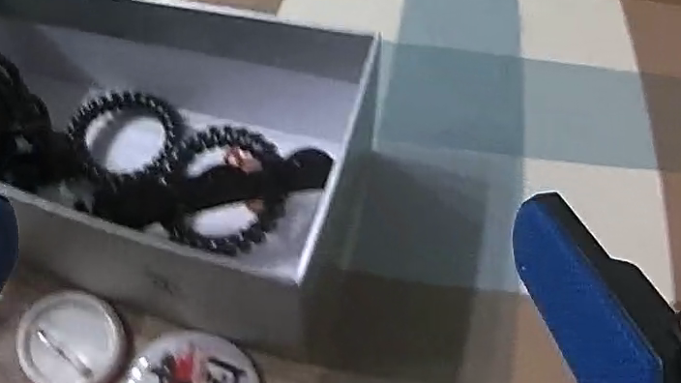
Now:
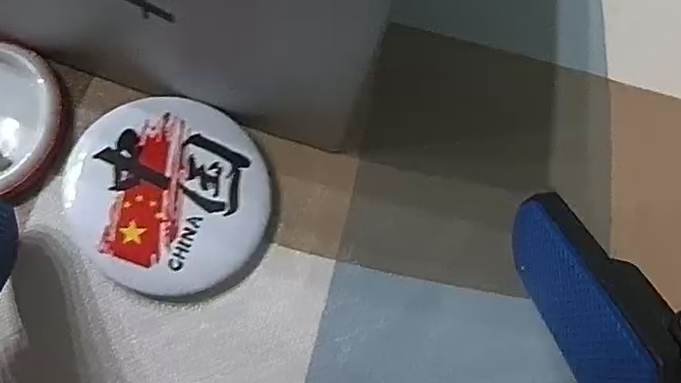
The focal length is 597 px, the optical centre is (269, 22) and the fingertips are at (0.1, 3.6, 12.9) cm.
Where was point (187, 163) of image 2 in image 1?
[205, 375]
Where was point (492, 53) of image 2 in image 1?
[421, 286]
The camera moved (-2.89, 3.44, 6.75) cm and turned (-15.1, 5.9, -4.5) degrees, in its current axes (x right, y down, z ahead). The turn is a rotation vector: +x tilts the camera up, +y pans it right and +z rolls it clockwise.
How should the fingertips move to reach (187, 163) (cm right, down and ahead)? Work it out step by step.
Match in image 1: (205, 375)
Lens distortion: too large to triangulate
Depth by eye ~ 11.8 cm
Right of the camera = (x - centre x) * depth / focal length = (187 - 269) * 11.8 / 597 = -1.6 cm
Down from the camera = (y - centre y) * depth / focal length = (163 - 22) * 11.8 / 597 = 2.8 cm
Offset = (right, down, depth) - fingertips = (-1.6, 2.8, 11.8) - (0.1, 3.6, 12.9) = (-1.7, -0.8, -1.1) cm
If I closed now, would that point be between the fingertips? maybe
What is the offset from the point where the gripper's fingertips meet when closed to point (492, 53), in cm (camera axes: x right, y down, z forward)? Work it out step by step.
Match in image 1: (421, 286)
Lens distortion: noticeable, but triangulation still works here
Without the rotation = (421, 286) rotated by (15.1, -5.9, 4.5) degrees = (335, 119)
Disparity in x = 335 - 492 = -157 px
Pixels from centre = 335 - 269 = 66 px
Depth = (focal length * move right - pixels from centre * move ahead) / disparity = (597 * (-2.89) - 66 * 6.75) / (-157) = (-1725.33 - 445.5) / (-157) = -2170.83 / (-157) = 13.8 cm
Right of the camera ~ 5.5 cm
Down from the camera ~ 0.8 cm
Offset = (right, down, depth) - fingertips = (5.5, 0.8, 13.8) - (0.1, 3.6, 12.9) = (5.4, -2.8, 0.9) cm
If I closed now, would that point be between the fingertips? no
